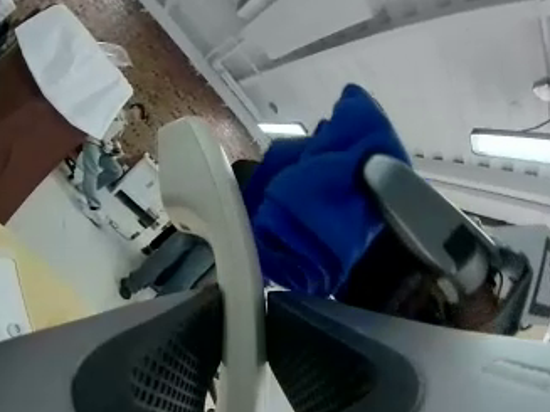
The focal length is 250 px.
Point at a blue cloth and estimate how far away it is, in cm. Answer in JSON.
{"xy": [313, 216], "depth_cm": 12.2}
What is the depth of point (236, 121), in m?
4.626
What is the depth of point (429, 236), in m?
0.113
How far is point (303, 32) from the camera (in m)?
2.054
